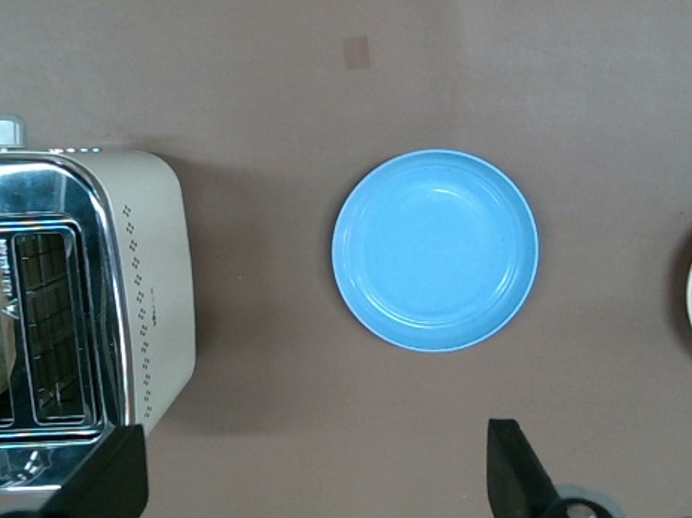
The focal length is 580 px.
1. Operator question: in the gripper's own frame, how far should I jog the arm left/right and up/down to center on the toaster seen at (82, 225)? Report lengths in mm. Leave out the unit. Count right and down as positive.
(-179, -35)
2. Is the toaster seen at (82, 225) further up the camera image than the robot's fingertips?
yes
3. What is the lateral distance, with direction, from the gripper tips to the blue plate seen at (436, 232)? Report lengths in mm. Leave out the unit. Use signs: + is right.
88
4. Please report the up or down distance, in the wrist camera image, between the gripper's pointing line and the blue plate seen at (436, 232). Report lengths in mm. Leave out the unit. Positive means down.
-10
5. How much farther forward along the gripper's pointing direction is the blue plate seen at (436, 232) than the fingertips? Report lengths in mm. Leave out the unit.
409
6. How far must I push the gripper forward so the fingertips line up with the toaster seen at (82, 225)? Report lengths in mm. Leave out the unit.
234
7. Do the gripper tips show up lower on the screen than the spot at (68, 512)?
no
